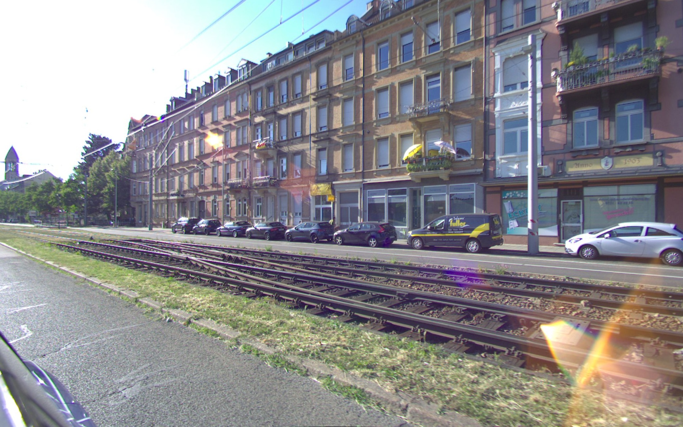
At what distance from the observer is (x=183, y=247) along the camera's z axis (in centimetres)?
1764

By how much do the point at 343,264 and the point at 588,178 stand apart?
13.8 m

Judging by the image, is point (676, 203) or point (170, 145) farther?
point (170, 145)

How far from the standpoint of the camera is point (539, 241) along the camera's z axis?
16111 mm

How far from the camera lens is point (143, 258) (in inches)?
531

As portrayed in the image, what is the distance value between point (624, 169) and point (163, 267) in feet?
65.9

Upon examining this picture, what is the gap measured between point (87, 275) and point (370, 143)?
21.3 meters

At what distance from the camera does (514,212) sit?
20.0 metres

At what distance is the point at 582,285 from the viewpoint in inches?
287

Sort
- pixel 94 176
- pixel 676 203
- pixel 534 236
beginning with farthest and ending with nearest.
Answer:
1. pixel 94 176
2. pixel 534 236
3. pixel 676 203

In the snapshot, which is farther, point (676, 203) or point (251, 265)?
point (676, 203)

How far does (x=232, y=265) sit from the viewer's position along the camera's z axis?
1049 cm

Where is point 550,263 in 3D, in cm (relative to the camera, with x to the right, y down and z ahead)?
(760, 176, 1257)

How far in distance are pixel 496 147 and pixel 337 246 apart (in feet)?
35.6

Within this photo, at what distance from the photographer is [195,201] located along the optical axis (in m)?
45.3

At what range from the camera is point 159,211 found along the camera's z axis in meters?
52.5

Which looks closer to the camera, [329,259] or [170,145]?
[329,259]

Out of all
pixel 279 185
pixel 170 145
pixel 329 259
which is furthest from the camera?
pixel 170 145

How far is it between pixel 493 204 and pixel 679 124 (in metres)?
8.47

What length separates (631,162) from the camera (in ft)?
54.7

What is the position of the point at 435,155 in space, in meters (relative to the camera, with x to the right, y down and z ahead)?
(6.17, -3.43, 22.11)

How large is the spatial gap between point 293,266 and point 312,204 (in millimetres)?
20639

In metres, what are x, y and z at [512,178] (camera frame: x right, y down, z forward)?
(9.99, -1.87, 20.16)
